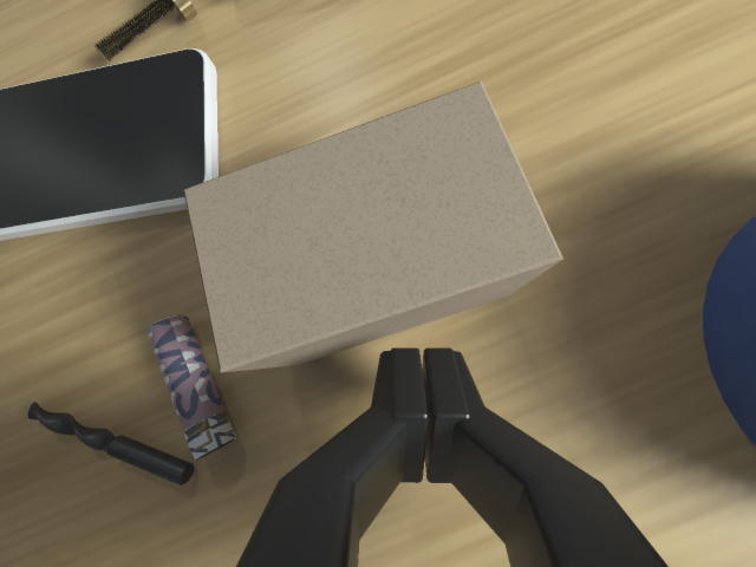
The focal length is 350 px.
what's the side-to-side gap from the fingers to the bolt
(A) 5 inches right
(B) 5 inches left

(B) 5 inches left

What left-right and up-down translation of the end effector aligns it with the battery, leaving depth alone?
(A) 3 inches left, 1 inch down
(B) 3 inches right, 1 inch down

(A) 3 inches left, 1 inch down

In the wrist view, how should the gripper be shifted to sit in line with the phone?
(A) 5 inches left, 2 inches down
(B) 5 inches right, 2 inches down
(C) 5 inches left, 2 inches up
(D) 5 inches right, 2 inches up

(C) 5 inches left, 2 inches up

